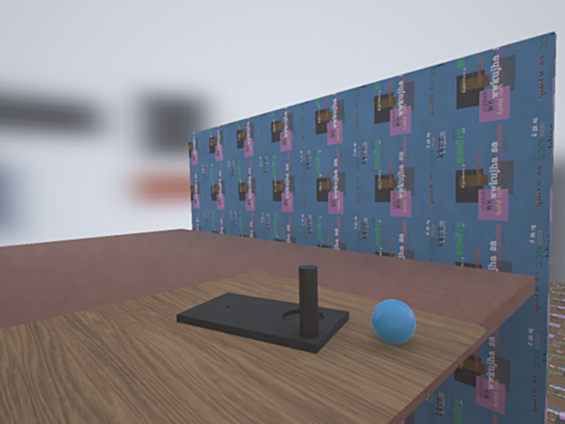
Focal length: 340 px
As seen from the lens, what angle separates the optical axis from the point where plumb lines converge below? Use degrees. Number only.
87
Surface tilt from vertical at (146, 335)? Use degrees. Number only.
90
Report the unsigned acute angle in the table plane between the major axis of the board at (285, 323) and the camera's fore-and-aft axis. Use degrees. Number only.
61
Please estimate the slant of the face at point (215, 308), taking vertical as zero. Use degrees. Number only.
90
